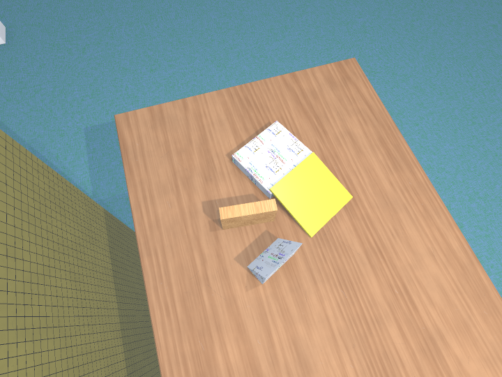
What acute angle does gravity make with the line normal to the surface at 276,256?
66°
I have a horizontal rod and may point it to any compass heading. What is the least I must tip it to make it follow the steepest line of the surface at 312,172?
14°
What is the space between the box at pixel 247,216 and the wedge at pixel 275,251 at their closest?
3 cm
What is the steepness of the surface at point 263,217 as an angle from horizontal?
90°
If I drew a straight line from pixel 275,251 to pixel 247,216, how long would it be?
7 cm
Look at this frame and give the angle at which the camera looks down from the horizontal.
67°
